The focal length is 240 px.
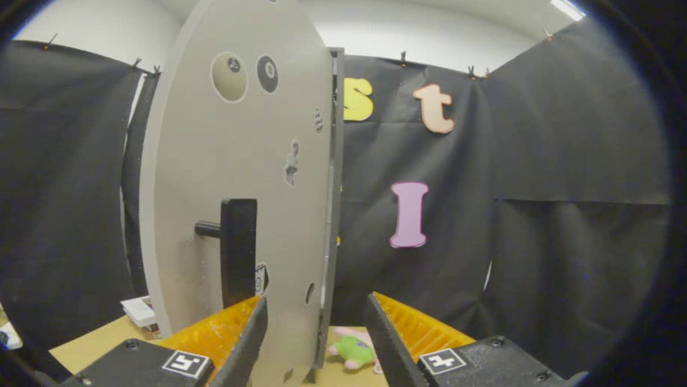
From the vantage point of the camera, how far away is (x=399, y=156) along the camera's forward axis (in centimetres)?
104.1

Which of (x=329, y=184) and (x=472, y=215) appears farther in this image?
(x=472, y=215)

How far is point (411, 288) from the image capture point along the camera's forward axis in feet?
3.44

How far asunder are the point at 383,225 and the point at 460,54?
1.19 meters

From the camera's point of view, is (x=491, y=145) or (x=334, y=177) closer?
(x=334, y=177)

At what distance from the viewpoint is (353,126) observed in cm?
103.2

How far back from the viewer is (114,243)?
725mm

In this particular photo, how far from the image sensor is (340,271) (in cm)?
104.5

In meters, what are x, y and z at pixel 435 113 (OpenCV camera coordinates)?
(0.430, -0.418, 0.999)

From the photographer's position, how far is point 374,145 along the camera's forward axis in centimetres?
104.7

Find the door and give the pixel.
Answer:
(240, 215)

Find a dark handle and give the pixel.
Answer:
(236, 252)

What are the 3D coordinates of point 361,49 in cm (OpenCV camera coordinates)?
(13.6, -89.7, 109.9)

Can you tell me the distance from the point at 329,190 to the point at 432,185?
27.38 inches

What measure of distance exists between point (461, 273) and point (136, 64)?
2.06m

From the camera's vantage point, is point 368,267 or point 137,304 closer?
point 137,304

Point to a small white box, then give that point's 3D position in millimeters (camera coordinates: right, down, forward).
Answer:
(140,311), at (-640, 444, 480)

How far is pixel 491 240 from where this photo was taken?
0.95 m

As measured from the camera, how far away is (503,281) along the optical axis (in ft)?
2.70

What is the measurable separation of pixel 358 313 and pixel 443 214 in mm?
666
